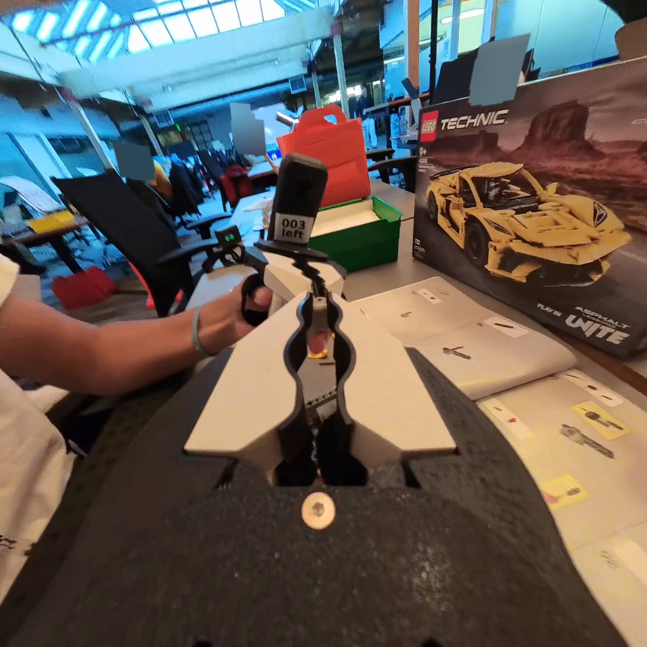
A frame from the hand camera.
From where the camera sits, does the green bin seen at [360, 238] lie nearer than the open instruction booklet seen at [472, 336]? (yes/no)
No.
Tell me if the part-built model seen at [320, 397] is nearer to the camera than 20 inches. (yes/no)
Yes.
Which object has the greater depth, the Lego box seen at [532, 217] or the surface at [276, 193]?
The Lego box seen at [532, 217].
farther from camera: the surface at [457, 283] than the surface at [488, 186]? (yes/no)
Yes.
